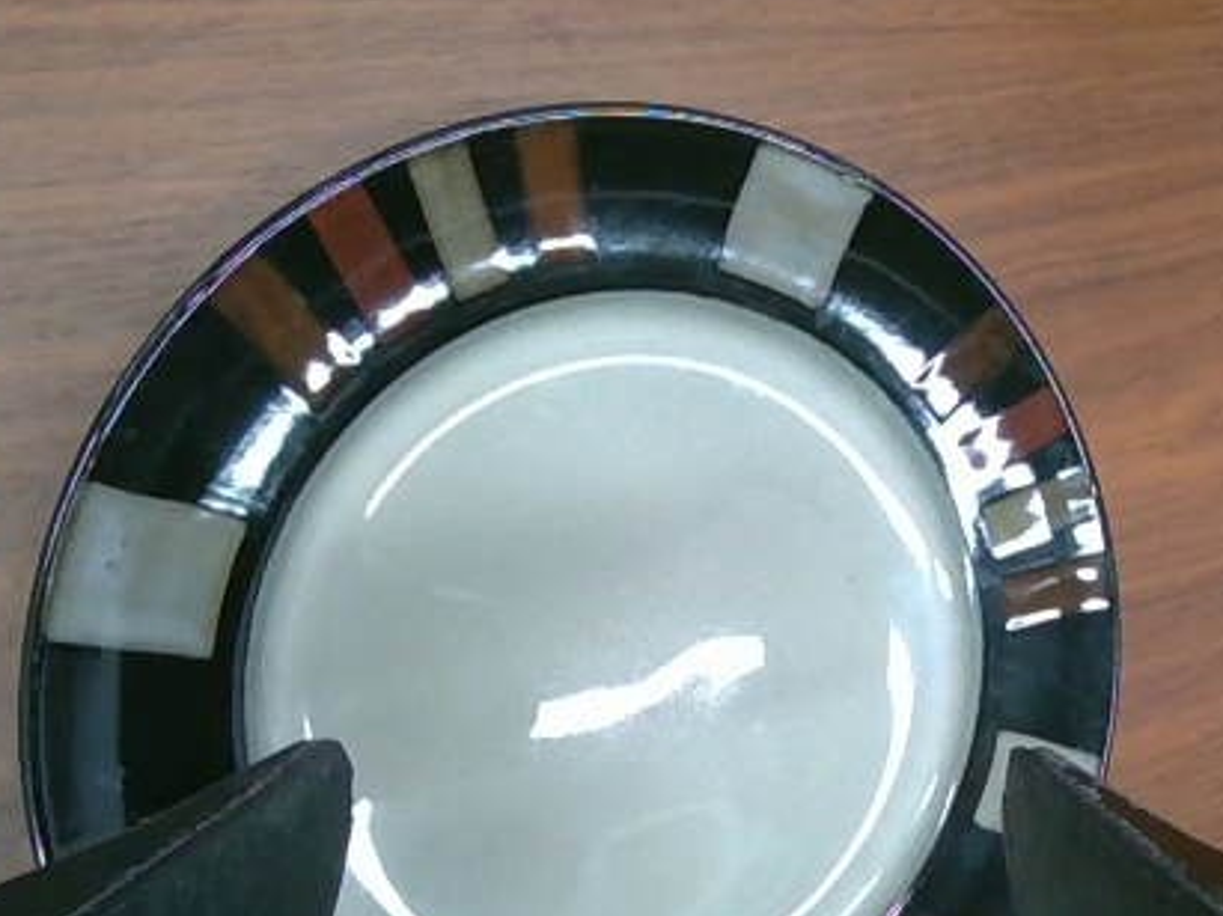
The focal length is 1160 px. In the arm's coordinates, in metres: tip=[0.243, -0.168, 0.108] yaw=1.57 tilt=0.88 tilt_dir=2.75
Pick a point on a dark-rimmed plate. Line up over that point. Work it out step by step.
Dark-rimmed plate: at (665, 664)
Where the gripper would land: (503, 684)
Offset right in the image ≈ 0.033 m
Offset up in the image ≈ 0.003 m
Image right, in the arm's axes = (cos(yaw), sin(yaw)) = (cos(1.57), sin(1.57)) = (0.001, 1.000)
Image up, in the arm's axes = (-sin(yaw), cos(yaw)) = (-1.000, 0.001)
Move = offset right × image right + offset up × image up = 0.033 × (0.001, 1.000) + 0.003 × (-1.000, 0.001) = (-0.003, 0.033) m
New position = tip + move = (0.243, -0.168) + (-0.003, 0.033) = (0.240, -0.135) m
Distance to move = √((-0.003)² + 0.033²) = 0.033 m
Lined up to begin with (within 0.02 m)? 0.033 ≥ 0.02, so no
